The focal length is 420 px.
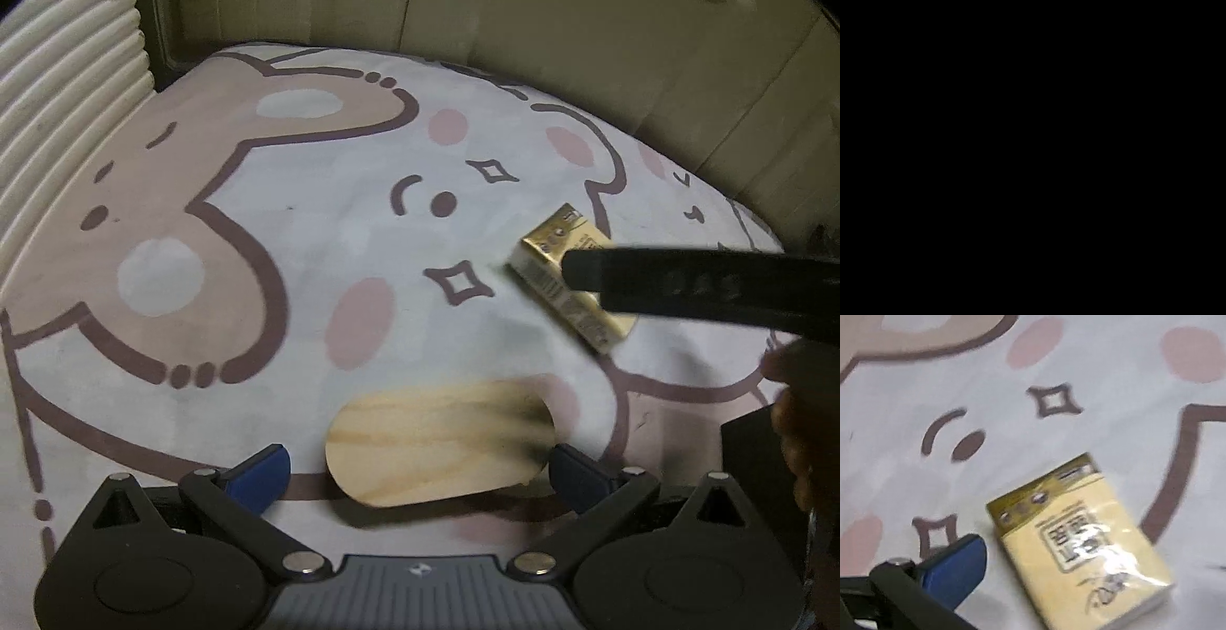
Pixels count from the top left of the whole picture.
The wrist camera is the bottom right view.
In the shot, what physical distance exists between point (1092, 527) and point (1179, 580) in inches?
1.98

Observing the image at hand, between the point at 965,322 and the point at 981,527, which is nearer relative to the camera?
the point at 981,527

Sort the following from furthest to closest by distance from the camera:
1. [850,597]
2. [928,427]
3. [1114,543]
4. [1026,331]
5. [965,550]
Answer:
[1026,331] > [928,427] > [1114,543] > [965,550] > [850,597]

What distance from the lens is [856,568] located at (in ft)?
0.710

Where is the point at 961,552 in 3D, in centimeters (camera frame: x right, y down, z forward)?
(-2.2, 2.4, 12.4)

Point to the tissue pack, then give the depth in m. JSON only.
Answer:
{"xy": [1080, 551], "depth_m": 0.173}

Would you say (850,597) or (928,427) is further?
(928,427)

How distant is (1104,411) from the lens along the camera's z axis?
237 mm

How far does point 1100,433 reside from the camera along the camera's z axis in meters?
0.230

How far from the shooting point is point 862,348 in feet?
1.027

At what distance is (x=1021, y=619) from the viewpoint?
0.189m

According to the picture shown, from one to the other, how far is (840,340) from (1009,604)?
0.267 m

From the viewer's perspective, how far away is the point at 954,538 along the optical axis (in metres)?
0.214

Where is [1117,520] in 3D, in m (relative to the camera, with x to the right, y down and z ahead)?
(0.036, 0.021, 0.176)

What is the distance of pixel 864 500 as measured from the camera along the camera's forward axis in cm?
23.7

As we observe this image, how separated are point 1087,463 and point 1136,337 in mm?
114

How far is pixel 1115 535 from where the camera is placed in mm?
173

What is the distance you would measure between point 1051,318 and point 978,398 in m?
0.081
